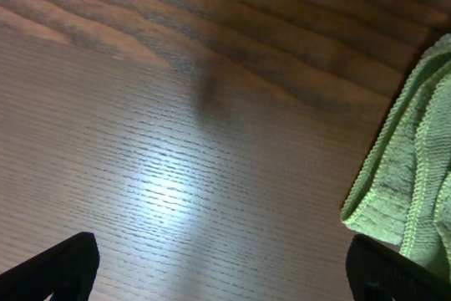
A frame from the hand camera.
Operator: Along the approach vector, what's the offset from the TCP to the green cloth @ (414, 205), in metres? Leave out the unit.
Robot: 0.050
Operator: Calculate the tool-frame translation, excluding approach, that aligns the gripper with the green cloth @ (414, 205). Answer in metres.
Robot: right 0.109 / down 0.020
